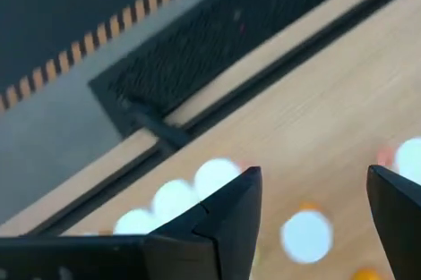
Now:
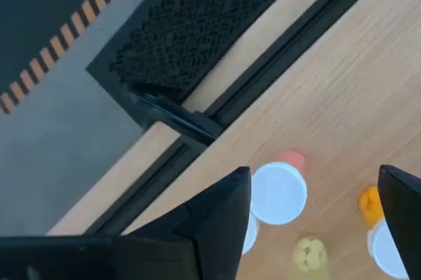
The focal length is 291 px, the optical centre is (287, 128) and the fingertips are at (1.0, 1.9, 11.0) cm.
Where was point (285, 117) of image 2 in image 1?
[243, 137]
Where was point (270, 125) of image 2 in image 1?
[230, 141]
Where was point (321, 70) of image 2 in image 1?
[278, 103]
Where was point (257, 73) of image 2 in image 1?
[229, 101]
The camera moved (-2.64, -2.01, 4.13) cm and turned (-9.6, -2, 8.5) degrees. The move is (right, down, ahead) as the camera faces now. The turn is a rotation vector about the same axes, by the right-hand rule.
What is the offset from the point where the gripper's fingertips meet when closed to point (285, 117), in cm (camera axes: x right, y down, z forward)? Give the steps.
Same point in image 1: (243, 137)
Lens distortion: small
Without the rotation = (243, 137) rotated by (9.6, 2, -8.5) degrees = (251, 94)
Parallax in x = 251 − 285 = -34 px
Pixels from centre = 251 − 287 = -36 px
Depth = (focal length × move right − pixels from centre × move ahead) / parallax = (291 × (-2.64) − (-36) × 4.13) / (-34) = (-768.24 − (-148.68)) / (-34) = -619.56 / (-34) = 18.2 cm
Right of the camera = (x − centre x) × depth / focal length = (285 − 287) × 18.2 / 291 = -0.1 cm
Down from the camera = (y − centre y) × depth / focal length = (117 − 128) × 18.2 / 291 = -0.7 cm
From the fingertips = (right, down, depth) − fingertips = (-0.1, -0.7, 18.2) − (1.0, 1.9, 11.0) = (-1.1, -2.6, 7.2) cm
Would the fingertips close on that exact spot? no
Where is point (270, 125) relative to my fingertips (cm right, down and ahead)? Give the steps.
Same point in image 1: (230, 141)
Lens distortion: small
Without the rotation = (230, 141) rotated by (9.6, 2, -8.5) degrees = (239, 100)
Parallax in x = 239 − 270 = -31 px
Pixels from centre = 239 − 287 = -48 px
Depth = (focal length × move right − pixels from centre × move ahead) / parallax = (291 × (-2.64) − (-48) × 4.13) / (-31) = (-768.24 − (-198.24)) / (-31) = -570 / (-31) = 18.4 cm
Right of the camera = (x − centre x) × depth / focal length = (270 − 287) × 18.4 / 291 = -1.1 cm
Down from the camera = (y − centre y) × depth / focal length = (125 − 128) × 18.4 / 291 = -0.2 cm
From the fingertips = (right, down, depth) − fingertips = (-1.1, -0.2, 18.4) − (1.0, 1.9, 11.0) = (-2.1, -2.1, 7.4) cm
Would the fingertips close on that exact spot? no
